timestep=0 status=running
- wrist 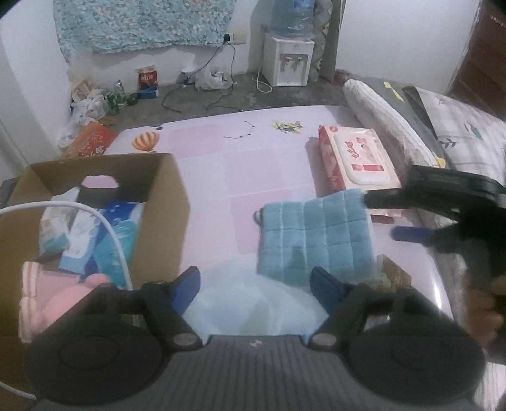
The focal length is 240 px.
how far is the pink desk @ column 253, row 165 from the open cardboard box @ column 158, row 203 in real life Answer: 207 mm
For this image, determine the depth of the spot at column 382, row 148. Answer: 352 mm
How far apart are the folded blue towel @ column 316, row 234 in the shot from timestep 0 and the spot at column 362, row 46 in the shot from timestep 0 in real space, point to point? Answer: 1832 mm
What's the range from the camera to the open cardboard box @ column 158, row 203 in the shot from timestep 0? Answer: 223 mm
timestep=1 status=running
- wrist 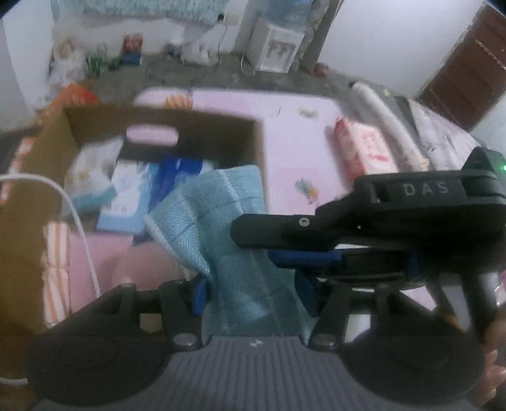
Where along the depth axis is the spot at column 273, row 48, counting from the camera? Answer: 1260 mm
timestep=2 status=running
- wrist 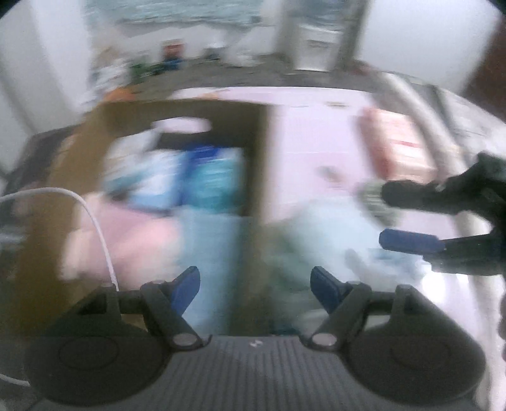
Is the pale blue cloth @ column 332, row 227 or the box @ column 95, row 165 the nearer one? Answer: the pale blue cloth
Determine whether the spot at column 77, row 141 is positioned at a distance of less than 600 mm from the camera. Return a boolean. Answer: true
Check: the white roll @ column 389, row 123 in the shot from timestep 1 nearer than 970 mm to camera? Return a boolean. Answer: true
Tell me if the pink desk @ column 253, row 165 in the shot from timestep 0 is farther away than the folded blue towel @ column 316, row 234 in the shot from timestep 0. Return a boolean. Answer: true
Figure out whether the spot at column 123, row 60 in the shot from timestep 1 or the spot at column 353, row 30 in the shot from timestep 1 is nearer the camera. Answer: the spot at column 123, row 60 in the shot from timestep 1
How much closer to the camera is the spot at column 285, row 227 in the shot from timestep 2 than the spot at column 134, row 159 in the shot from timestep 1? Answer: 70 mm
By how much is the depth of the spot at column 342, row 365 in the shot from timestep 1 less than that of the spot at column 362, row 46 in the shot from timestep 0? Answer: 1277 mm
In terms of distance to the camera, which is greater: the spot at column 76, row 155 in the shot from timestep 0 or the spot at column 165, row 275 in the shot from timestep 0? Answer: the spot at column 76, row 155 in the shot from timestep 0
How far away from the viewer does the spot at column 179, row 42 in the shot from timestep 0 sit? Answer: 1160 mm
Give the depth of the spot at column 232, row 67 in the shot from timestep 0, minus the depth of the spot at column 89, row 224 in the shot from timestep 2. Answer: 1164 mm
